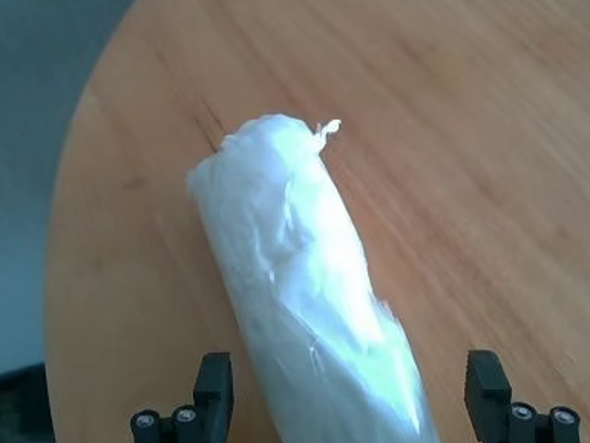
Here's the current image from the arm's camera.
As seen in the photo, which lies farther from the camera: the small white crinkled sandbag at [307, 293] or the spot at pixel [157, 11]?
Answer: The spot at pixel [157, 11].
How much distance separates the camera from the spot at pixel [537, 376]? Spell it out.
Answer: Twenty centimetres.
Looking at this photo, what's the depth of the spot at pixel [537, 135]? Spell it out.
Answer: Twenty-five centimetres.
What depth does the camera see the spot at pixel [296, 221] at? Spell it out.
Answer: Eighteen centimetres.
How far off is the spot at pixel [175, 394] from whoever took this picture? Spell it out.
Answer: Twenty centimetres.
